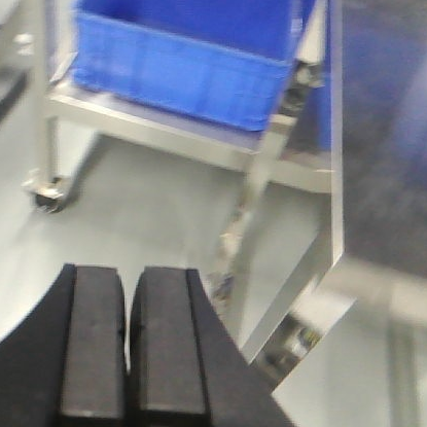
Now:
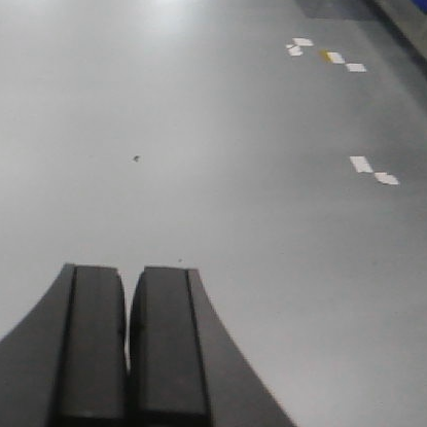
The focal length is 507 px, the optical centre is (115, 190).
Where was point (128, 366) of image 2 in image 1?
on the gripper
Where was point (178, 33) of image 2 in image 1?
hidden
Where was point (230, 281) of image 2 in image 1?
hidden
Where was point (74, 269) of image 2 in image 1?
on the gripper
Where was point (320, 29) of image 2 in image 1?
hidden
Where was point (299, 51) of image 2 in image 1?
hidden
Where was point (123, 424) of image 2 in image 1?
on the gripper
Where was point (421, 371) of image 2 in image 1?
[375, 366]
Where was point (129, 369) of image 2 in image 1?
on the gripper
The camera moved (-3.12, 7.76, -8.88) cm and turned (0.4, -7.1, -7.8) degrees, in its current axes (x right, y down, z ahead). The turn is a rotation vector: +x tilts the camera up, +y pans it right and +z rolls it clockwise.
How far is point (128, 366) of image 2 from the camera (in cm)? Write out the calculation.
In image 1: it moves with the camera, so can't triangulate
Estimated depth ≈ 9.3 cm
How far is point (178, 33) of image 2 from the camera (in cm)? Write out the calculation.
In image 1: hidden, so can't triangulate
Estimated depth ≈ 190.4 cm
